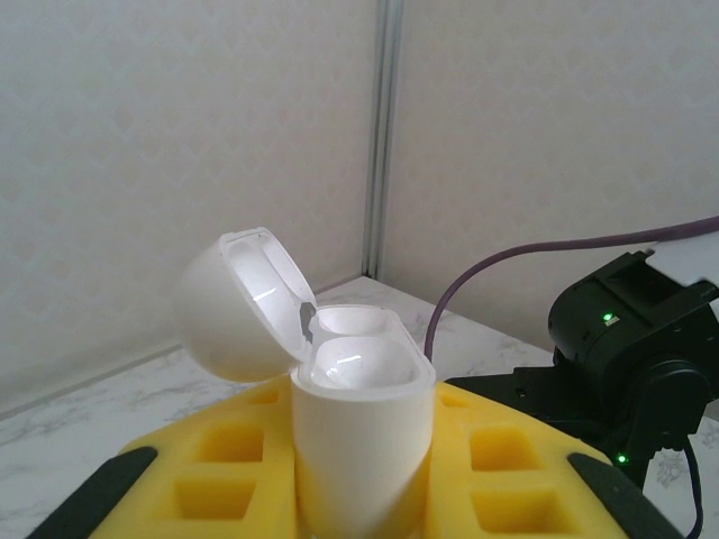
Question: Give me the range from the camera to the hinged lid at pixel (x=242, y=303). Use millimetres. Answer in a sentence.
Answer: The range from the camera to the hinged lid at pixel (x=242, y=303) is 72 millimetres.

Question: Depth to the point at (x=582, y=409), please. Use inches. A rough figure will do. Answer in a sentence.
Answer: Along the camera's viewing axis, the point at (x=582, y=409) is 10 inches out.

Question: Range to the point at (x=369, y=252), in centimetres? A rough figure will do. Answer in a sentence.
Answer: The camera is separated from the point at (x=369, y=252) by 101 centimetres.

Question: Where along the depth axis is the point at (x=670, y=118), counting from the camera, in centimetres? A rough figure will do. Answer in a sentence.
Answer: In this image, the depth of the point at (x=670, y=118) is roughly 60 centimetres.

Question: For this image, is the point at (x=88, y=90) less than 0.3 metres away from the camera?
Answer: No

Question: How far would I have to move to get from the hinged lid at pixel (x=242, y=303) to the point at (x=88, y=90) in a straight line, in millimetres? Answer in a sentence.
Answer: The point at (x=88, y=90) lies at a distance from the hinged lid at pixel (x=242, y=303) of about 562 millimetres.

